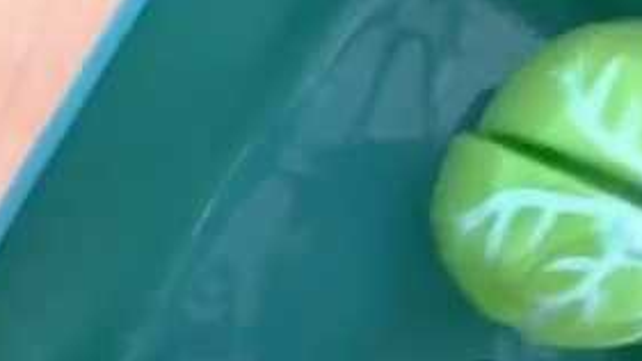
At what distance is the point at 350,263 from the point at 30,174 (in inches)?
2.41

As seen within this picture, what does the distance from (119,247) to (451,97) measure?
6.9 cm

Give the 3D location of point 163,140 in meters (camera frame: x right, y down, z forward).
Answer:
(-0.030, -0.007, 0.141)

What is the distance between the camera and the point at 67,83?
0.479ft

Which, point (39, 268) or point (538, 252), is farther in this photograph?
point (39, 268)

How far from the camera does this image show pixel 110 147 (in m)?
0.141

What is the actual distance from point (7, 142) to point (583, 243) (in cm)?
10.8

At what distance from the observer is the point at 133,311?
139 mm

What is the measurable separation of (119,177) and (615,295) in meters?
0.090

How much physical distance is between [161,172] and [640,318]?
8.8 centimetres

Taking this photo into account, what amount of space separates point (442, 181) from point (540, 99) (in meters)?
0.020

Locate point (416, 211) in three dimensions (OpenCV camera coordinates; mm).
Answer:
(18, 6, 141)

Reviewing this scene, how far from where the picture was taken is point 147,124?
0.463 feet

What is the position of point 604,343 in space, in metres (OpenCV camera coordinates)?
(0.043, 0.025, 0.109)

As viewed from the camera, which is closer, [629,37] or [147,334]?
[629,37]

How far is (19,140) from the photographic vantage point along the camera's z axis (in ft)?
0.479

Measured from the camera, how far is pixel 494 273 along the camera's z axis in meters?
0.107

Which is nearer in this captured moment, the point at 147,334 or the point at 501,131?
the point at 501,131

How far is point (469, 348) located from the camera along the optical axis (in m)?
0.140

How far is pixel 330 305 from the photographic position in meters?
0.140

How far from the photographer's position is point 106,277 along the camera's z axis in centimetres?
13.9
